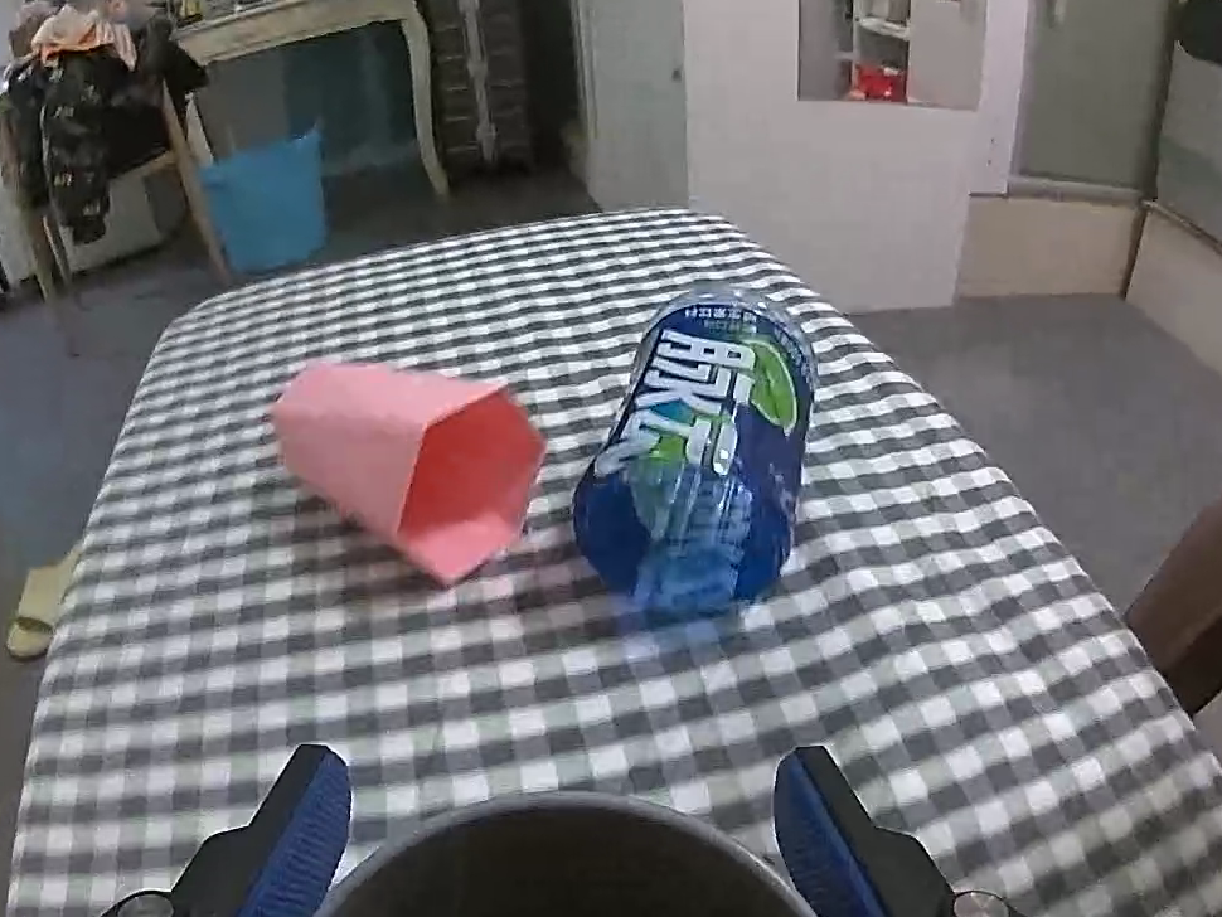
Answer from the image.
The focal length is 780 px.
quick one: does the pink faceted cup move right or left to get to the blue-labelled bottle? right
Does the pink faceted cup exceed the width that fits between gripper fingers opened to 110 mm? nope
Hey, quick question: would the blue-labelled bottle be too wide for the gripper if the fingers open to 28 mm? yep
